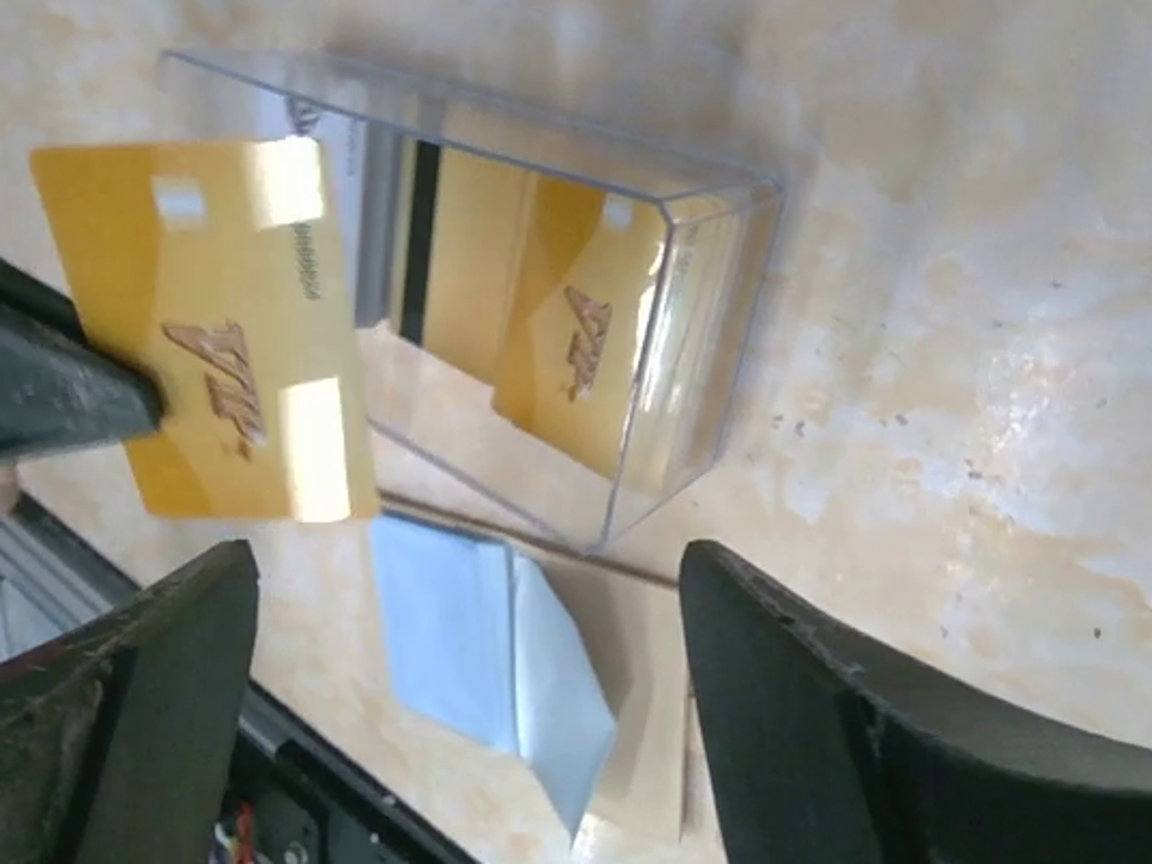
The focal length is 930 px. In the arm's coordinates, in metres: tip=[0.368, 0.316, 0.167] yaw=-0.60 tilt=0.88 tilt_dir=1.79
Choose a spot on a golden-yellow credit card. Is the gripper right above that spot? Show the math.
Golden-yellow credit card: at (198, 233)
Spot straight below the gripper: (824, 382)
Gap right in the image ≈ -0.061 m
Gap up in the image ≈ 0.047 m
Image right, in the arm's axes = (cos(yaw), sin(yaw)) = (cos(-0.60), sin(-0.60)) = (0.825, -0.565)
Image up, in the arm's axes = (-sin(yaw), cos(yaw)) = (0.565, 0.825)
Move = gap right × image right + gap up × image up = -0.061 × (0.825, -0.565) + 0.047 × (0.565, 0.825) = (-0.024, 0.073) m
Target = tip + move = (0.368, 0.316) + (-0.024, 0.073) = (0.344, 0.389) m
Length of the move = √((-0.024)² + 0.073²) = 0.077 m
Lined up (within 0.02 m)? 0.077 ≥ 0.02, so no
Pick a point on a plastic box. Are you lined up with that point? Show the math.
Plastic box: at (381, 114)
Spot straight below the gripper: (824, 382)
Gap right in the image ≈ -0.142 m
Gap up in the image ≈ 0.069 m
Image right, in the arm's axes = (cos(yaw), sin(yaw)) = (cos(-0.60), sin(-0.60)) = (0.825, -0.565)
Image up, in the arm's axes = (-sin(yaw), cos(yaw)) = (0.565, 0.825)
Move = gap right × image right + gap up × image up = -0.142 × (0.825, -0.565) + 0.069 × (0.565, 0.825) = (-0.078, 0.137) m
Target = tip + move = (0.368, 0.316) + (-0.078, 0.137) = (0.290, 0.453) m
Length of the move = √((-0.078)² + 0.137²) = 0.158 m
Lined up (within 0.02 m)? 0.158 ≥ 0.02, so no
